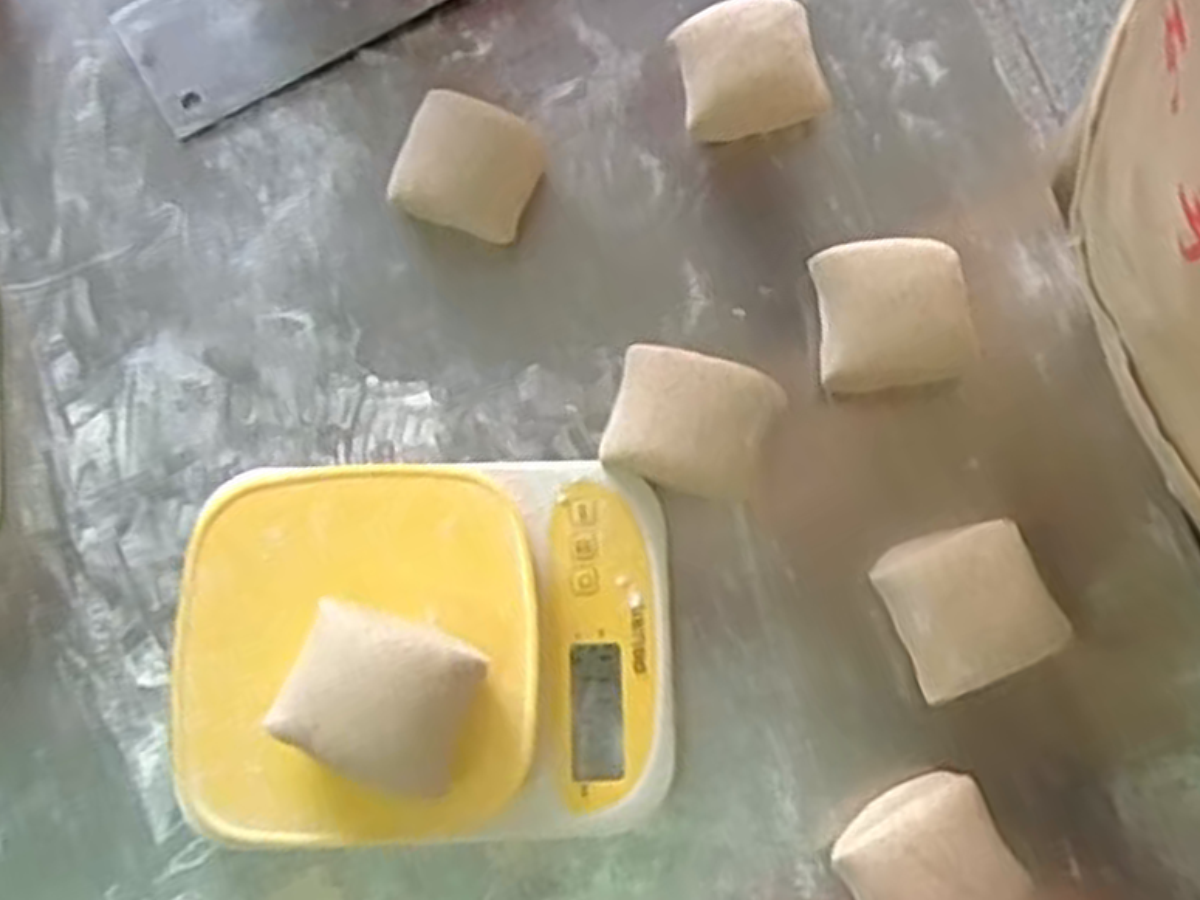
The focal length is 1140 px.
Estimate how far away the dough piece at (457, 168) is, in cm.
53.4
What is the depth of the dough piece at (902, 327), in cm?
51.5
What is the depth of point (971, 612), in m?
0.46
